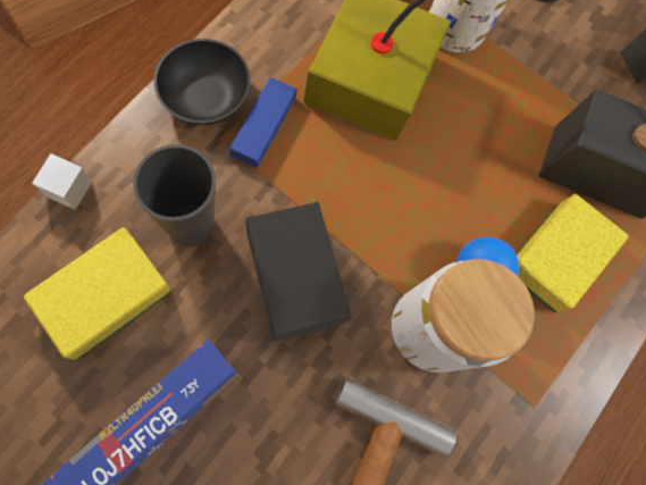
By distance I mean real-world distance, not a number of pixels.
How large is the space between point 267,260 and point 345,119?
0.660 ft

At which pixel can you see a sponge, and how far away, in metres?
(568,253), 0.545 metres

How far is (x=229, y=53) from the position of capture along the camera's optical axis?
574 millimetres

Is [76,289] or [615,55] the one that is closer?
[76,289]

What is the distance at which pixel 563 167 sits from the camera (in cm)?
57.0

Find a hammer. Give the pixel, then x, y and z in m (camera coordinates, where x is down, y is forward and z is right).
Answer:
[382,450], at (0.187, 0.476, 0.052)

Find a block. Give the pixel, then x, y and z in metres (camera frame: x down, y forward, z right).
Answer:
[63,182], at (-0.060, 0.499, -0.259)

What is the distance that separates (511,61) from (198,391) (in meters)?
0.52

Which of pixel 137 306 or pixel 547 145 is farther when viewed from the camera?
pixel 547 145

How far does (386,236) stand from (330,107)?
0.15m

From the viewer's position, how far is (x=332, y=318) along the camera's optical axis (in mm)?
480

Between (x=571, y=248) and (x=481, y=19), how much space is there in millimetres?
256

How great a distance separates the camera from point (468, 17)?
1.895 feet

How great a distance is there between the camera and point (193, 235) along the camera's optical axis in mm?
487

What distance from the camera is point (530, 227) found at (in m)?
0.58

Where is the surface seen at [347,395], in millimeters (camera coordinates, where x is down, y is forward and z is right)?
(142, 484, 22)

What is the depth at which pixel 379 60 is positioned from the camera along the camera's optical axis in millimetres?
550

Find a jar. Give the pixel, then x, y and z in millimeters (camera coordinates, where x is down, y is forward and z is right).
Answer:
(463, 317), at (58, 417, 107)

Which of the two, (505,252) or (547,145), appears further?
(547,145)

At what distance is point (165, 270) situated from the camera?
0.52 metres

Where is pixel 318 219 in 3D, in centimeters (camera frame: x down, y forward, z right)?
(-2.1, 50.6, -0.6)
